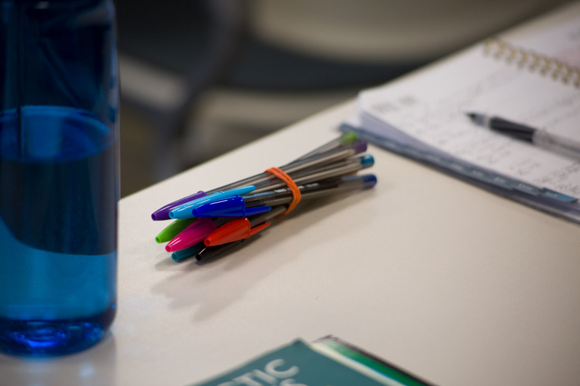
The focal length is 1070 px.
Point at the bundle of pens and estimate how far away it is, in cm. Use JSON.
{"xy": [261, 198], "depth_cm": 61.1}
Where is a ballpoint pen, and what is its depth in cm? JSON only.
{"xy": [288, 168], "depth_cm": 64.3}
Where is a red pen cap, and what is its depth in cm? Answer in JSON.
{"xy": [233, 232], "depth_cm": 59.4}
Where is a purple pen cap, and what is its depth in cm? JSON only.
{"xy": [171, 205], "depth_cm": 58.5}
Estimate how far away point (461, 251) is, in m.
0.628
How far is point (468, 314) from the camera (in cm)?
57.1
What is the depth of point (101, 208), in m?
0.511
